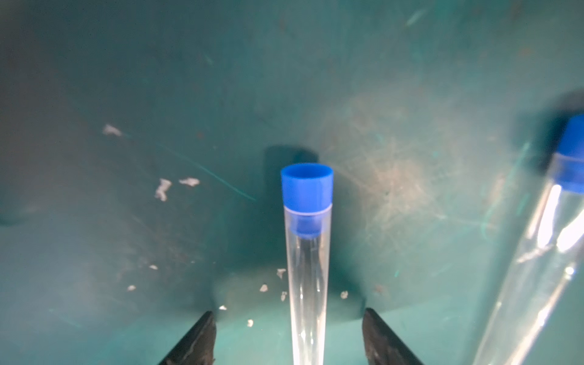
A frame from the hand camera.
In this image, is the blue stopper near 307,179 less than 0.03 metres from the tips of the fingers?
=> No
